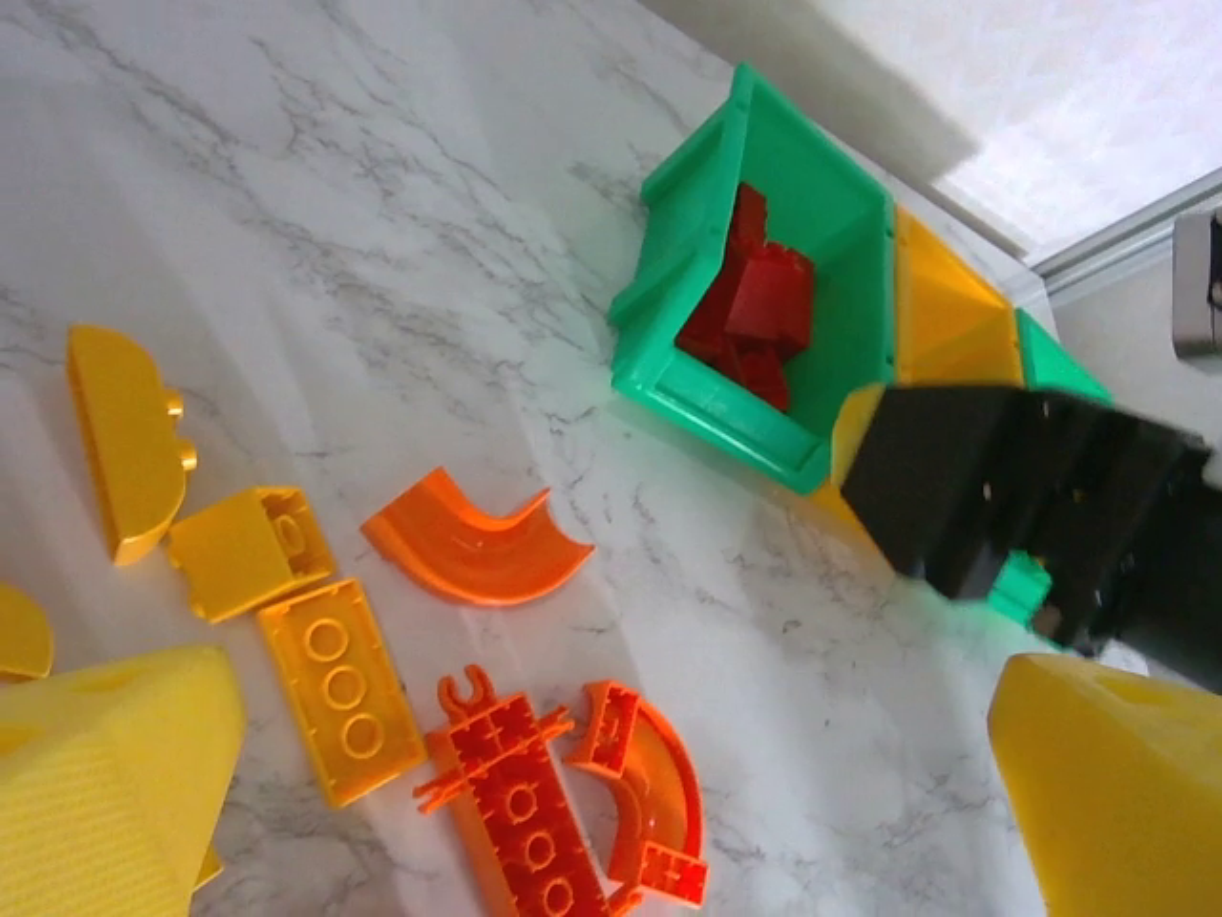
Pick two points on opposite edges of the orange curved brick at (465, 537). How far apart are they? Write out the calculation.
Physical size ≈ 8.4 cm
Edge pixels: (369, 518), (582, 561)
Size in the image = √((582 − 369)² + (561 − 518)²) = 217 px
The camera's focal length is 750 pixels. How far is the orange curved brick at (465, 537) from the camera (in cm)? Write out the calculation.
Depth = focal length × physical size / size in the image = 750 × 8.4 / 217 = 29.0 cm
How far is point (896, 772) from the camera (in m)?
0.38
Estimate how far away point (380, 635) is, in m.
0.24
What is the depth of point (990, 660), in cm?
46.7
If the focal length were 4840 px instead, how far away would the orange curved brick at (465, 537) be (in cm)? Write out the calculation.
Depth = focal length × physical size / size in the image = 4840 × 8.4 / 217 = 187.4 cm
